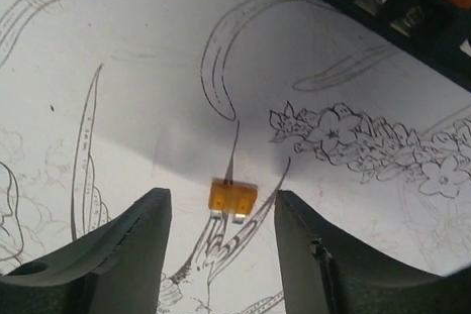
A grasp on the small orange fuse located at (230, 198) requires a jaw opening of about 1.9 centimetres.
